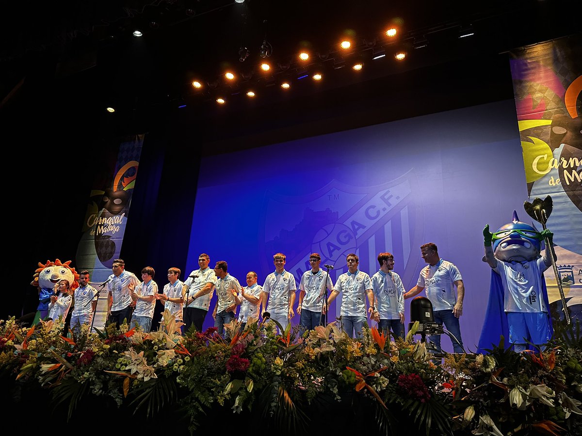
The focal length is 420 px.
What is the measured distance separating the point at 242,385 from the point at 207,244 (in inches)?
307

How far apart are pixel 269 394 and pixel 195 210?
843cm

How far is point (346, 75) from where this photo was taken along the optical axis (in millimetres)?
8344

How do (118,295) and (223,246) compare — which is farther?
(223,246)

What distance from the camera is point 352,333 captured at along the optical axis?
6.44 m

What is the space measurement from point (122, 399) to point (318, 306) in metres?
4.81

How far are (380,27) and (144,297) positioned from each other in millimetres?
6097

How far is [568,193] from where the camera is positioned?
589 centimetres

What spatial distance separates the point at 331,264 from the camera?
26.7 ft

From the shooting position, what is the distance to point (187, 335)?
225cm

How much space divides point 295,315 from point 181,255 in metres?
3.11

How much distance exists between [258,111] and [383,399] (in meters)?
8.56

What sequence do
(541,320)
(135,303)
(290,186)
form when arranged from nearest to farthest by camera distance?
(541,320) < (135,303) < (290,186)

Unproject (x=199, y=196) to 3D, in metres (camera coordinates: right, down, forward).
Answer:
(-2.22, -0.52, 10.10)

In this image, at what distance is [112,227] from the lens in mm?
9578

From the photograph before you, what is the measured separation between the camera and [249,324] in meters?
2.24

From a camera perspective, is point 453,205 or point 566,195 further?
point 453,205

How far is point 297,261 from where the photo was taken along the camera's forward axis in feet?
28.0

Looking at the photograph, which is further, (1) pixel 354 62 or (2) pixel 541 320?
(1) pixel 354 62

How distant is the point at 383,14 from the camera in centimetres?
688

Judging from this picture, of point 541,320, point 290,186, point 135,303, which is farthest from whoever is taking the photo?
point 290,186

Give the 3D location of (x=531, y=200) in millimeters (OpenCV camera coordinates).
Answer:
(3528, -259, 6102)

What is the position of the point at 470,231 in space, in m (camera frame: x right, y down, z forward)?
(3.11, 0.24, 7.23)
